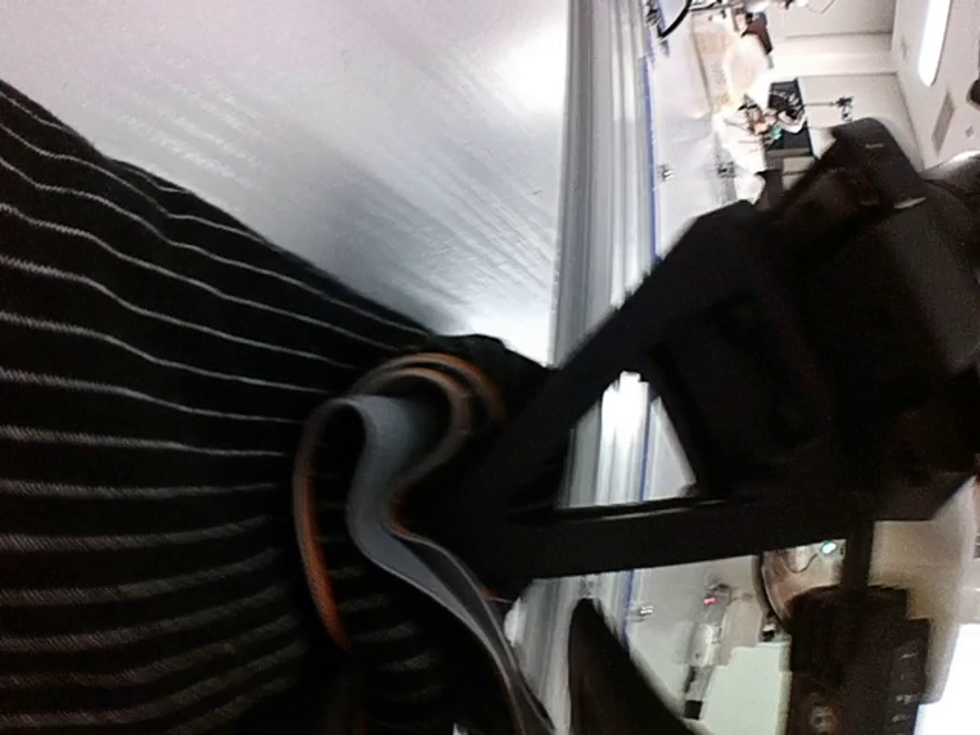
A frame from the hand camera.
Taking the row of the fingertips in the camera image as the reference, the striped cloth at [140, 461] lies above it.
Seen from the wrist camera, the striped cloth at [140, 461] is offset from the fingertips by 0.046 m to the left.
